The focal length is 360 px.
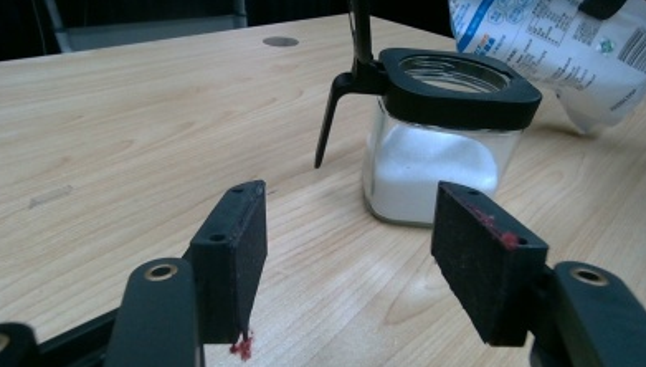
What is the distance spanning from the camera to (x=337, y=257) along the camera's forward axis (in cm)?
18.8

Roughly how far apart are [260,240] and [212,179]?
0.154 metres

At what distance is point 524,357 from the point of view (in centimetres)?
15.1

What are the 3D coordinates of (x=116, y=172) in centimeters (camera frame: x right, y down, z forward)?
(-13.6, -0.7, 23.2)

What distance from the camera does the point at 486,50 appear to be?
0.907ft

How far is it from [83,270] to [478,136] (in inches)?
7.93

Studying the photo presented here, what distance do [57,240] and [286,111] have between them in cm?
20.0

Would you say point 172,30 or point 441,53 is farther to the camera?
point 172,30

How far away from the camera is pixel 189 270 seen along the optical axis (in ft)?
0.221

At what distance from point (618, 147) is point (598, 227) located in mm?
133

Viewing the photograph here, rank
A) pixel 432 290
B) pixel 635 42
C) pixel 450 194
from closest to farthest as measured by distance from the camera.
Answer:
pixel 450 194 < pixel 432 290 < pixel 635 42

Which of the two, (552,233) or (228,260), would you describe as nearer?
(228,260)

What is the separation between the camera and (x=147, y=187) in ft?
0.729

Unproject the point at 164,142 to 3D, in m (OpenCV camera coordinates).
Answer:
(-0.119, -0.030, 0.266)

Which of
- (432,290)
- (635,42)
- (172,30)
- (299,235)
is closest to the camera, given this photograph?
(432,290)

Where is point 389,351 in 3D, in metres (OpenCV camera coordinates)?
(0.027, 0.070, 0.149)

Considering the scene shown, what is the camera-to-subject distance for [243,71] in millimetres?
396

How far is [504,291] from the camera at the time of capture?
72 millimetres

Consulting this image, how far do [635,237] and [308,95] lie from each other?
0.896 ft

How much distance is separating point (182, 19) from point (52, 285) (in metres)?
1.654

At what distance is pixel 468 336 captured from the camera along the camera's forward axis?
0.157 metres

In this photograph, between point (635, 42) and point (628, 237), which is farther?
point (635, 42)

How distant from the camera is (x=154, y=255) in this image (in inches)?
7.07
